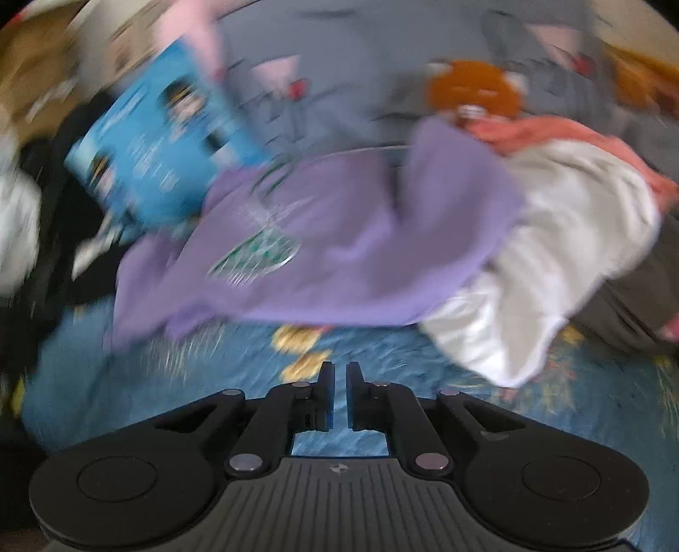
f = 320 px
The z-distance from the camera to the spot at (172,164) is 22 inches.
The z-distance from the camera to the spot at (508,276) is 10 inches.
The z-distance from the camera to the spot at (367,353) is 12 inches.
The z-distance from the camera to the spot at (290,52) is 21 inches.
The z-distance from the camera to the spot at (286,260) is 15 inches.
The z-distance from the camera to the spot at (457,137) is 13 inches.
